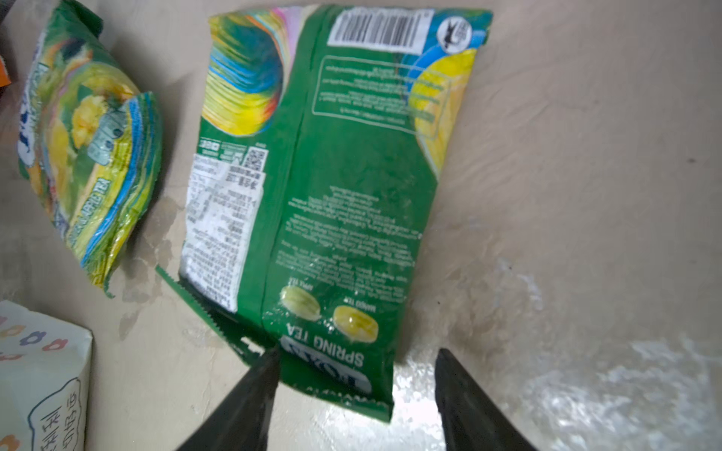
Prompt: answer left or right: which way must the yellow-green pouch at [86, 136] move to be horizontally centred in the image?
Response: right

Prompt: Getting the green pouch at [344, 176] to the yellow-green pouch at [86, 136] means moving it which way on screen, right or left?
Response: left

Prompt: Does the yellow-green pouch at [86, 136] have to move farther from or closer to the camera to get to the green pouch at [344, 176]?
Response: closer

Prompt: In the photo, which way is away from the green pouch at [344, 176] for the gripper, vertically speaking?
Response: down

